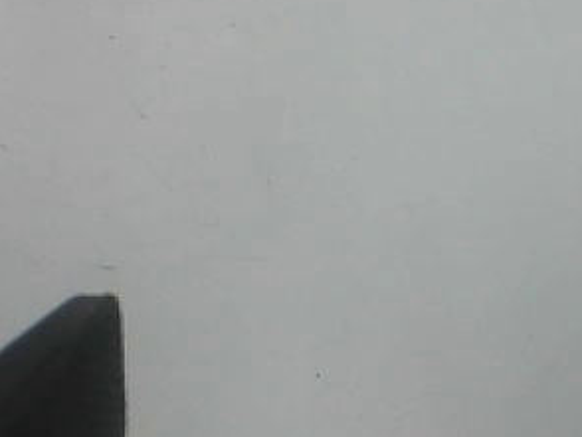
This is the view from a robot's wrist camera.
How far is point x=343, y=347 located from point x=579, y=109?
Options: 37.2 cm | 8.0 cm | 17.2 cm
17.2 cm
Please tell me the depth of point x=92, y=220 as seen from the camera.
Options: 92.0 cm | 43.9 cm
43.9 cm
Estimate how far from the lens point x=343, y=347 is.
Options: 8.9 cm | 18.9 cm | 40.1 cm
40.1 cm
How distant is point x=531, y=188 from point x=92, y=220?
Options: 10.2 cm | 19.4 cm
19.4 cm
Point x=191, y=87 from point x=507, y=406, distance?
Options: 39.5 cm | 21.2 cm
21.2 cm
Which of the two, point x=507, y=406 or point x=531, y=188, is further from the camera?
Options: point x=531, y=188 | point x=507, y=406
point x=531, y=188
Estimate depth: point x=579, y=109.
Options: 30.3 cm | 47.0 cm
47.0 cm
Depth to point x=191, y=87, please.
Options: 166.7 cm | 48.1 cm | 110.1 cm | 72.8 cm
48.1 cm
